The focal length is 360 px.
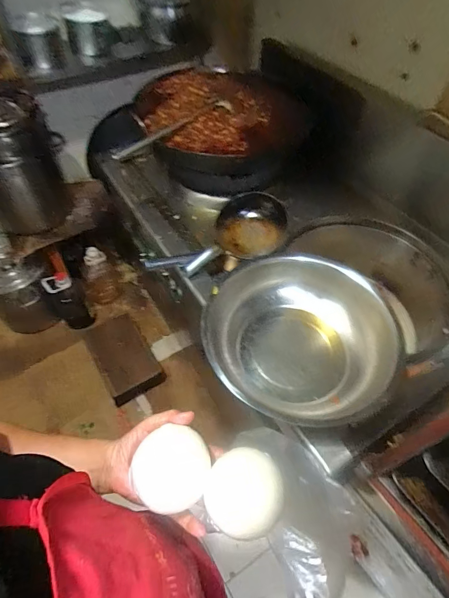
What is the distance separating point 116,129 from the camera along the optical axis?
1.428 m

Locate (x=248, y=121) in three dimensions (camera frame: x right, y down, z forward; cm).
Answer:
(7.6, -55.2, 110.5)

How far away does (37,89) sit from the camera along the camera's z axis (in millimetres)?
1217

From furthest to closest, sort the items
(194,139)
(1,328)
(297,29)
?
(1,328) > (297,29) > (194,139)

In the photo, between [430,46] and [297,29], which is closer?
[430,46]

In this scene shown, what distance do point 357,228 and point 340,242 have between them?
6.7cm

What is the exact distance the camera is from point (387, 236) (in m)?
1.121

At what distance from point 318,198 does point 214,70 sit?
60.8 cm

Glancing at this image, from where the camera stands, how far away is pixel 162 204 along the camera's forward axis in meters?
1.198

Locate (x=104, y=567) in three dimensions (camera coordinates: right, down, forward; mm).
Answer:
(-93, 208, 275)

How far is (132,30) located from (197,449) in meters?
1.553

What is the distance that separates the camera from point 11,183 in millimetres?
1323

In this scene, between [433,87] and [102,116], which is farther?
[102,116]

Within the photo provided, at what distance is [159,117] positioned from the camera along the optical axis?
106.2 cm

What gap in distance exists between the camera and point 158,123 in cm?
106.8

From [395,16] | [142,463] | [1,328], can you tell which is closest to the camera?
[142,463]

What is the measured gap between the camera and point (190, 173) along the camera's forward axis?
47.49 inches

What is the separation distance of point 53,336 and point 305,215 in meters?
1.294

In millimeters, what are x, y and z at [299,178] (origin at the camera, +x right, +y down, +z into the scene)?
(245, -397, 1169)

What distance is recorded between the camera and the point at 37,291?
150.2cm

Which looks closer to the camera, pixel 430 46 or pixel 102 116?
pixel 430 46

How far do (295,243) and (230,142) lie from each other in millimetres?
379

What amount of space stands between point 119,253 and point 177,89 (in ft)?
2.679
